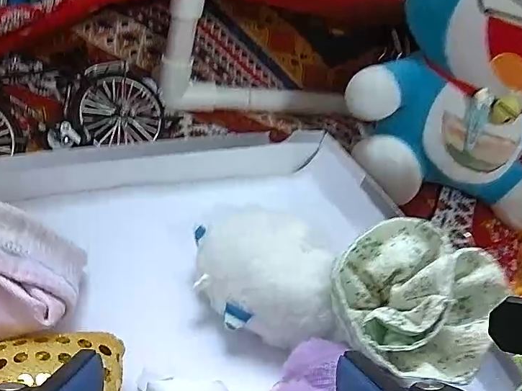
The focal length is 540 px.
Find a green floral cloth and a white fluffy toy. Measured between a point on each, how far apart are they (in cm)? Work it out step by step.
Green floral cloth: at (418, 299), depth ≈ 23.4 cm
White fluffy toy: at (263, 273), depth ≈ 25.6 cm
Gap in the image plane ≈ 7.1 cm
Depth gap = 25.6 - 23.4 = 2.2 cm
Total distance = √(gap in the image plane² + depth gap²) = √(7.1² + 2.2²) = 7.4 cm
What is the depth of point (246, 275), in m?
0.258
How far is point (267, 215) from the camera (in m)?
0.289
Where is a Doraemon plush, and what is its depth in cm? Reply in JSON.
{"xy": [487, 65], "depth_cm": 33.0}
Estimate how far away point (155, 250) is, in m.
0.304
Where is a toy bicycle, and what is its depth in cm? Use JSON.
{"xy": [44, 115], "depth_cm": 35.6}
